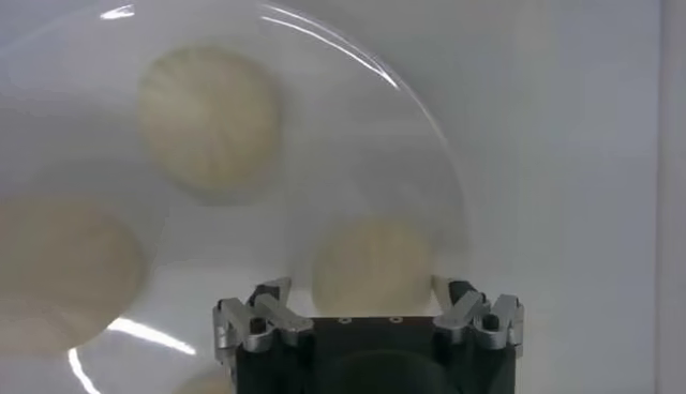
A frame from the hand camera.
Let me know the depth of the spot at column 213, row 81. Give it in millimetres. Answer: 207 millimetres
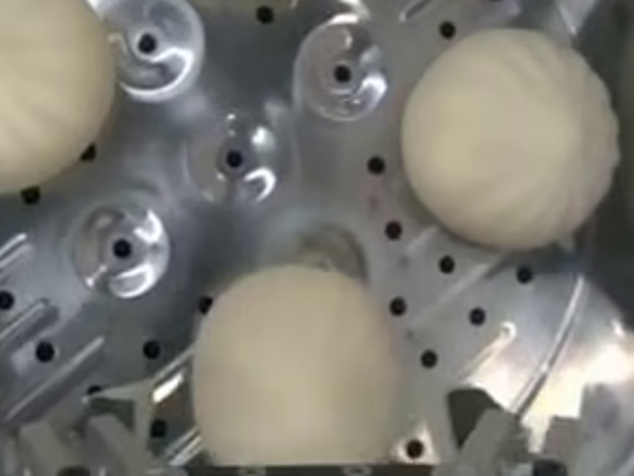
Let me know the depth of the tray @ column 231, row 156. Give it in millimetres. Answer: 255 millimetres
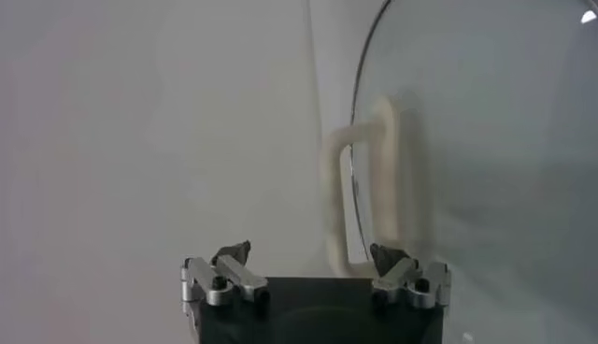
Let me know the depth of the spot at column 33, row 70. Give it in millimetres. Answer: 464 millimetres
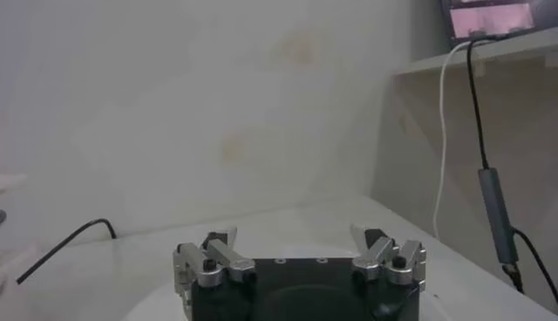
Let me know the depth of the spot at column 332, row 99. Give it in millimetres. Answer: 583 millimetres
